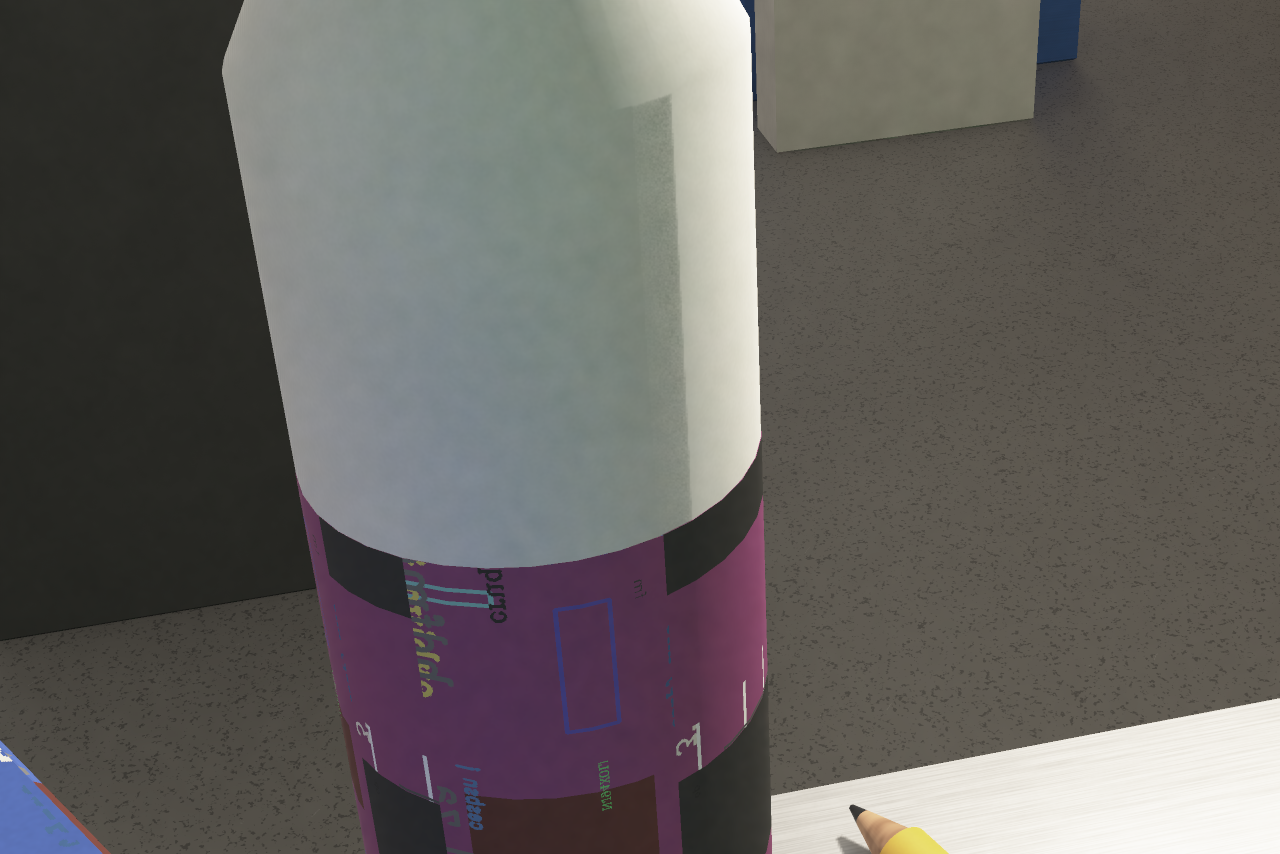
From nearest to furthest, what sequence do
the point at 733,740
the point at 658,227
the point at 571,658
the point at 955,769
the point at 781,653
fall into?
the point at 658,227, the point at 571,658, the point at 733,740, the point at 955,769, the point at 781,653

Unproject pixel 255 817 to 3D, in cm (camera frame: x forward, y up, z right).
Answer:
(140.8, -31.4, -30.9)

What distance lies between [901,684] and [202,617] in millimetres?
653

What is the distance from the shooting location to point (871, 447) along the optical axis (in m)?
1.842

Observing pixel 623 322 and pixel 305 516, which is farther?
pixel 305 516

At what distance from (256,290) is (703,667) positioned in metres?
1.250

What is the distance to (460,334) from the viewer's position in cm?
27.3

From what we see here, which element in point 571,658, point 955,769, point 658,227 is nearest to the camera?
point 658,227

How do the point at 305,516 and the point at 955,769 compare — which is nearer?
the point at 305,516

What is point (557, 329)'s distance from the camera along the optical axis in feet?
0.897

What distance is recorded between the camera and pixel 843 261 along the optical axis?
223.5cm

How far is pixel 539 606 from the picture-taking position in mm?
299

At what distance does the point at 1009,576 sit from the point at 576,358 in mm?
1408

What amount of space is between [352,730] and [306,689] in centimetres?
124.1

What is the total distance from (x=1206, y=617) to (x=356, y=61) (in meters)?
1.430

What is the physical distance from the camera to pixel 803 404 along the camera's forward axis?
6.325 ft

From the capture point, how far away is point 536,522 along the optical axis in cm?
29.1

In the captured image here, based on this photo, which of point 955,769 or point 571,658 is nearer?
point 571,658

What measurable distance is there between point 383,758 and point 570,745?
1.58 inches

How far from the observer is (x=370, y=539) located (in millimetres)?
302

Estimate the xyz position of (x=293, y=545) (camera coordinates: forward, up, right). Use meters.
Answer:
(1.645, -0.111, -0.325)

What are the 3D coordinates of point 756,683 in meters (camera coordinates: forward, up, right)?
(0.344, -0.050, 0.023)

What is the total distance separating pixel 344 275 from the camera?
10.79 inches
